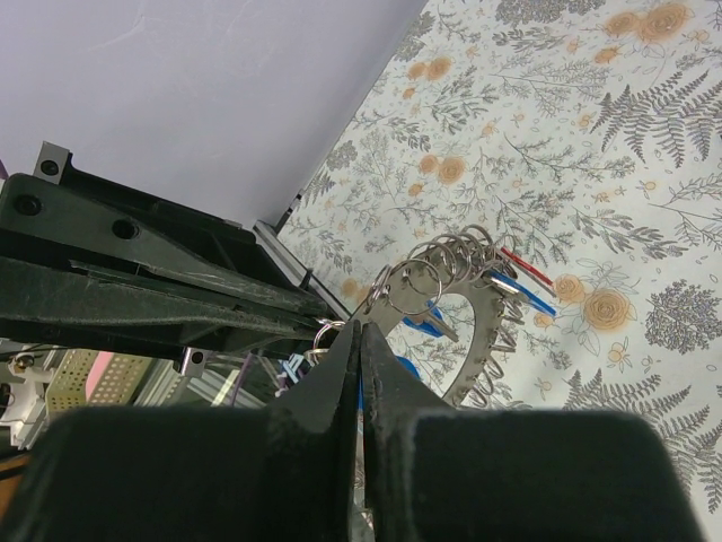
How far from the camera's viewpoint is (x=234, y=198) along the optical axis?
0.774 m

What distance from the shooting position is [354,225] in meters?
0.656

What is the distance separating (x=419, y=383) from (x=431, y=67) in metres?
0.661

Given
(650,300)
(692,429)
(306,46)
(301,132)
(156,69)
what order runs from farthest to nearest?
(301,132), (306,46), (156,69), (650,300), (692,429)

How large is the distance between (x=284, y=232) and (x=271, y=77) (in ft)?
0.816

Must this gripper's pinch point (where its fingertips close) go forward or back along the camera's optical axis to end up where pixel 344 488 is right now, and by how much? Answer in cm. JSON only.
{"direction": "back", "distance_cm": 9.1}

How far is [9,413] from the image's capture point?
1168 millimetres

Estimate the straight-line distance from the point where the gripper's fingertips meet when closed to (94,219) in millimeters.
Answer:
108

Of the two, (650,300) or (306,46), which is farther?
(306,46)

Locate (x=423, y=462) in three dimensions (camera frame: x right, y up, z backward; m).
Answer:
(0.004, -0.014, -0.032)

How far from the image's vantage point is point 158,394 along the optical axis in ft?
2.859

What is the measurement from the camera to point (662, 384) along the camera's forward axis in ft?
1.203

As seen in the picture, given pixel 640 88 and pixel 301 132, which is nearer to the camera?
pixel 640 88

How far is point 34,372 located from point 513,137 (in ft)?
4.289

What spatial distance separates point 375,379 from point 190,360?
148 millimetres

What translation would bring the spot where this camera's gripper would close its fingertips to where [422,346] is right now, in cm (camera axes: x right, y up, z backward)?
(6.9, -6.4, -37.4)

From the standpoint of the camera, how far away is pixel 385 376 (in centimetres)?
9.6

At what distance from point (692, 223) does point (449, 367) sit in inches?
10.55

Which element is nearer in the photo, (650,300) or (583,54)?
(650,300)

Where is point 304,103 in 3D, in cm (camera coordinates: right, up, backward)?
(-10.4, 29.6, -75.4)

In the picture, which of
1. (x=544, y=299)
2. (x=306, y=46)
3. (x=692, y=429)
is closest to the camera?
(x=692, y=429)

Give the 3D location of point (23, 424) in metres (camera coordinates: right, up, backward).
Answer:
(-0.903, -0.390, -1.153)

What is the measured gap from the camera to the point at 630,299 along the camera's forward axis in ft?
1.314

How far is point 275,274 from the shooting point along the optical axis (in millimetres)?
196

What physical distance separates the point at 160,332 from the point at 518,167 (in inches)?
17.53

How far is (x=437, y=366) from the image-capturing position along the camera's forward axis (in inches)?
19.83

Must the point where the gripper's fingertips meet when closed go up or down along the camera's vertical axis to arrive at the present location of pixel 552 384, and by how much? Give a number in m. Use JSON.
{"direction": "down", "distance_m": 0.085}
